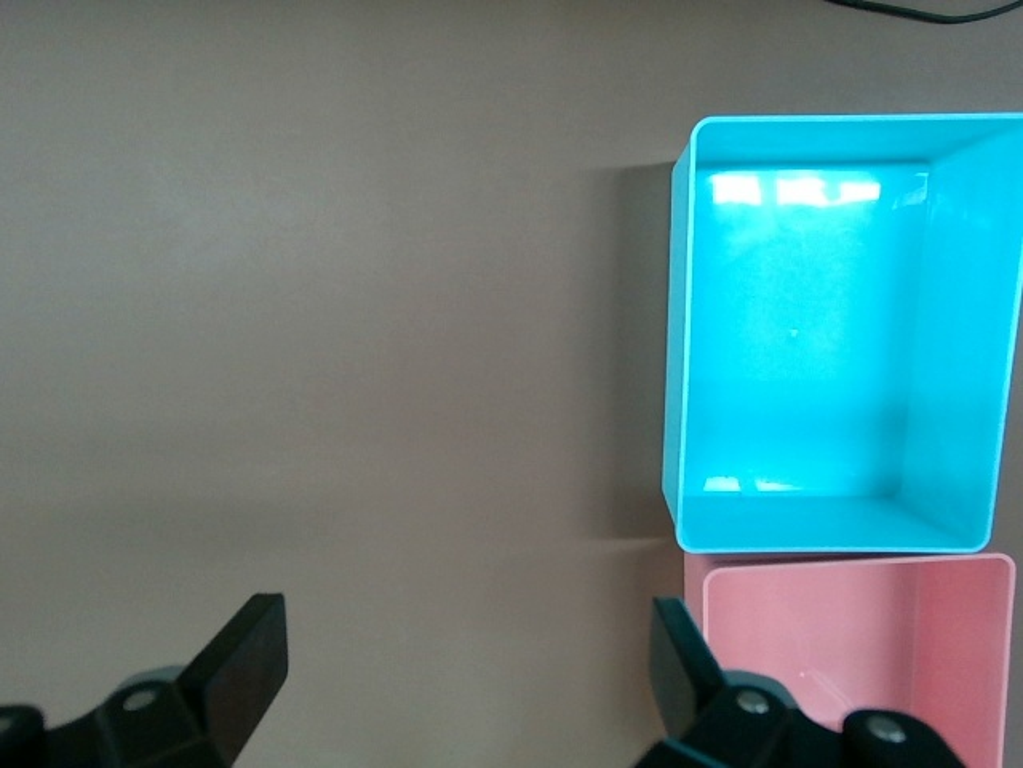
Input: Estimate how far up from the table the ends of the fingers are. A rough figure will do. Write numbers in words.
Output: Thirty-nine centimetres
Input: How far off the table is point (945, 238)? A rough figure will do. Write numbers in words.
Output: Two centimetres
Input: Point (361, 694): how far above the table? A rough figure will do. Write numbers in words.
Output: Zero centimetres
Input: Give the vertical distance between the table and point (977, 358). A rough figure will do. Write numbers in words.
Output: Seven centimetres
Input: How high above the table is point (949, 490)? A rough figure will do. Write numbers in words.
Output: Six centimetres
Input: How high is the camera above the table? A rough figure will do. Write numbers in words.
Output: Fifty-four centimetres
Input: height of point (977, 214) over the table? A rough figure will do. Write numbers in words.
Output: Five centimetres
